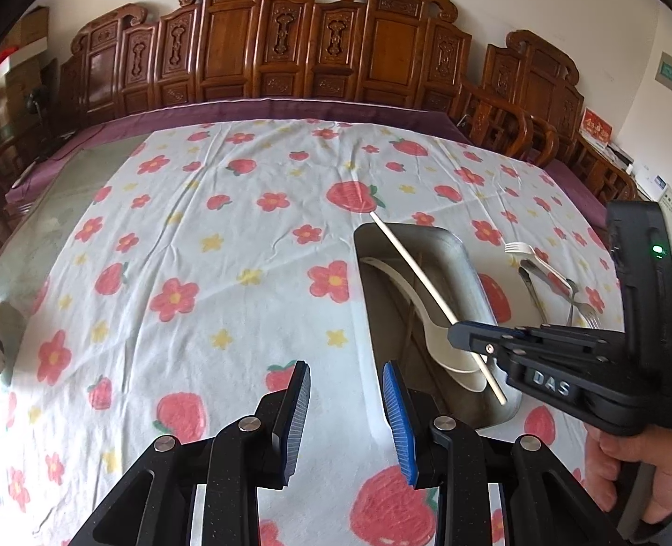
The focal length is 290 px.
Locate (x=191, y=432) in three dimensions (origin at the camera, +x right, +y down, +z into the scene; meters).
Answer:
(-0.121, 0.128, 0.189)

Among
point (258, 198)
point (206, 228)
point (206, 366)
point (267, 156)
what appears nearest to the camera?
point (206, 366)

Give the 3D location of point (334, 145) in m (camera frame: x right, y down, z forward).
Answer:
(-0.005, -0.246, 0.517)

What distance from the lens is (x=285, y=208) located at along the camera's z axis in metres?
0.376

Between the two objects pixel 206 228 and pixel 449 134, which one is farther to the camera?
pixel 449 134

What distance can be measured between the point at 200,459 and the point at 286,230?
0.994 ft

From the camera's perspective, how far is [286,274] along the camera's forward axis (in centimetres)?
30.4

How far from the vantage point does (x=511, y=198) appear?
0.495 metres

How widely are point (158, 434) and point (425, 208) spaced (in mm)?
435

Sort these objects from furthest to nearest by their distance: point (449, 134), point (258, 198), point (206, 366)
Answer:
point (449, 134) > point (258, 198) > point (206, 366)

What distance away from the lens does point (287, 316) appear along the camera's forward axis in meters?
0.272

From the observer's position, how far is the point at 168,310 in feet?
0.851

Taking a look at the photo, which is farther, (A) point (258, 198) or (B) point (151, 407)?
(A) point (258, 198)

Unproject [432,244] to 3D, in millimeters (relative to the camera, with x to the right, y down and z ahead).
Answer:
(108, -33, 311)

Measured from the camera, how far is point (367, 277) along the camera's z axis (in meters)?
0.310

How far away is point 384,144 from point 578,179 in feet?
4.138

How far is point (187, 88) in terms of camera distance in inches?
38.35

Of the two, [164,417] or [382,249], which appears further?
[382,249]

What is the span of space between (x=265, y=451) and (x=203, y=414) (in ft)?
0.557

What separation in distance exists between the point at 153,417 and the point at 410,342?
25.0 centimetres

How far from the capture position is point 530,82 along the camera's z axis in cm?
97.1

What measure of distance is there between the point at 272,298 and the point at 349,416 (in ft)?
0.449

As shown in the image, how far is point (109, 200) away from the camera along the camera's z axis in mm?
369
